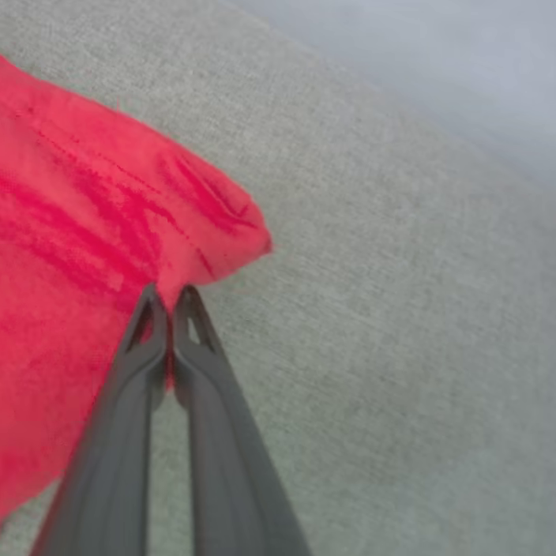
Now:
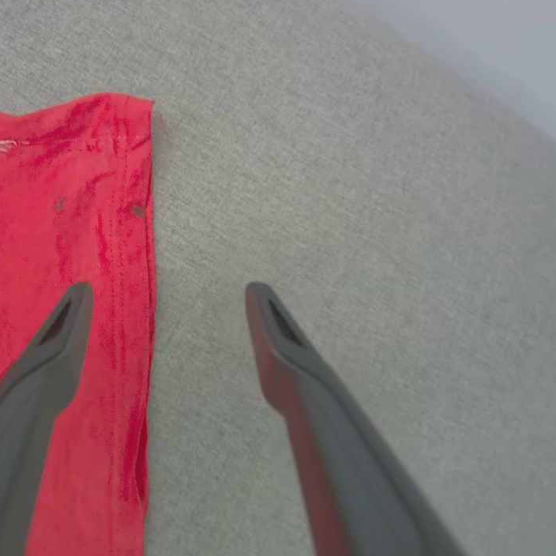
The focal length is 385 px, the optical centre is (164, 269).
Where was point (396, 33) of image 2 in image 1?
[437, 148]
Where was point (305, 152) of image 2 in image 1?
[309, 367]
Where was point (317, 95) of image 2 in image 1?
[325, 271]
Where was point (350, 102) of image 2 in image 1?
[374, 274]
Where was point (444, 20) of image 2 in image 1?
[487, 78]
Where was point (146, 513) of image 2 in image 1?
out of view
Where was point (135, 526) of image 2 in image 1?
out of view
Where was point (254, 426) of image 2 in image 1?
out of view
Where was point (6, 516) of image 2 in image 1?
on the gripper
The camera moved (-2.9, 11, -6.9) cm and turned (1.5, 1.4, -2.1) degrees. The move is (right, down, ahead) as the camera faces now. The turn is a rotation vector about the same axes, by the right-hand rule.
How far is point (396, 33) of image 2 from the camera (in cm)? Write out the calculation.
In image 1: (437, 148)
Lens distortion: too large to triangulate
Depth ≈ 25.1 cm
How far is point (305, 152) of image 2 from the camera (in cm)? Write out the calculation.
In image 1: (309, 367)
Lens distortion: small
With the camera's turn undone = (309, 367) rotated by (-1.5, -1.4, 2.1) degrees = (296, 382)
Disparity in y = 382 - 152 = 230 px
Pixels from centre = 382 - 269 = 113 px
Depth = (focal length * move down - pixels from centre * move ahead) / disparity = (385 * 11 - 113 * (-6.9)) / 230 = (4235 - (-779.7)) / 230 = 5014.7 / 230 = 21.8 cm
